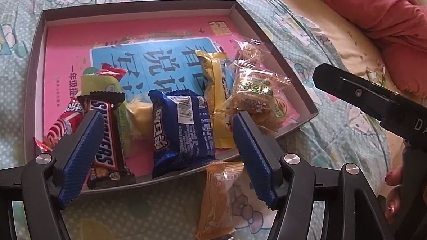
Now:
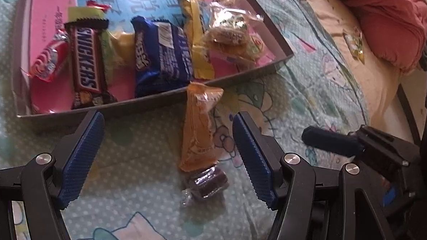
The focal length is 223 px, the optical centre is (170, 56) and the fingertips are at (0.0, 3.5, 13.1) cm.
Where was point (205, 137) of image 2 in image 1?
[223, 212]
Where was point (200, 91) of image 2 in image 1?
[220, 169]
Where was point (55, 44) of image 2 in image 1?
[69, 115]
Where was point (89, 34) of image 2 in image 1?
[104, 109]
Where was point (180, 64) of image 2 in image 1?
[201, 140]
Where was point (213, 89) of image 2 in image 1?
[234, 164]
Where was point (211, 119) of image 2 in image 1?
[230, 194]
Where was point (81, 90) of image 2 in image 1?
[97, 166]
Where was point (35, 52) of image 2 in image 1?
[49, 118]
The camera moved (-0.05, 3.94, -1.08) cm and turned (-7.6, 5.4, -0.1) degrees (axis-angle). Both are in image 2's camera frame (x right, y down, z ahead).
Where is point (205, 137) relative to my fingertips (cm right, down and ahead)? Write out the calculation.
Same point in image 1: (223, 212)
Lens distortion: too large to triangulate
Depth ≈ 17.4 cm
Right of the camera ≈ 2.9 cm
Down from the camera ≈ 6.7 cm
Offset = (right, down, depth) − fingertips = (2.9, 6.7, 17.4) − (0.0, 3.5, 13.1) = (2.9, 3.2, 4.3) cm
Would closing now pinch that exact spot? no
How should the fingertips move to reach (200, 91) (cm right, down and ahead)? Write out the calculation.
Same point in image 1: (220, 169)
Lens distortion: too large to triangulate
Depth ≈ 18.3 cm
Right of the camera = (x − centre x) × depth / focal length = (200 − 170) × 18.3 / 223 = 2.5 cm
Down from the camera = (y − centre y) × depth / focal length = (91 − 56) × 18.3 / 223 = 2.9 cm
Offset = (right, down, depth) − fingertips = (2.5, 2.9, 18.3) − (0.0, 3.5, 13.1) = (2.5, -0.6, 5.2) cm
Would closing now pinch that exact spot? no
